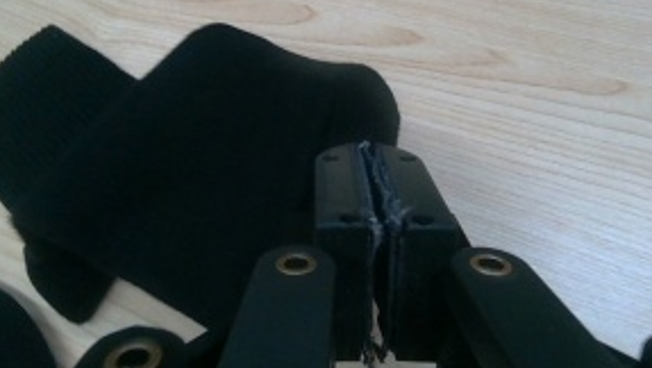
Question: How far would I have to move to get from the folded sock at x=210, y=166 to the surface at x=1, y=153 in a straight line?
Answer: Roughly 9.1 cm.

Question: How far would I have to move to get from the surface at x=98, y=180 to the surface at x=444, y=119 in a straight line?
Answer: Roughly 13.5 cm.

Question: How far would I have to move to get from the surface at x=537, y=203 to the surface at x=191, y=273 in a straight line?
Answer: Roughly 12.4 cm.

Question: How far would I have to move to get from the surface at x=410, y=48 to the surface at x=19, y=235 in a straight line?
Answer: Roughly 17.4 cm.

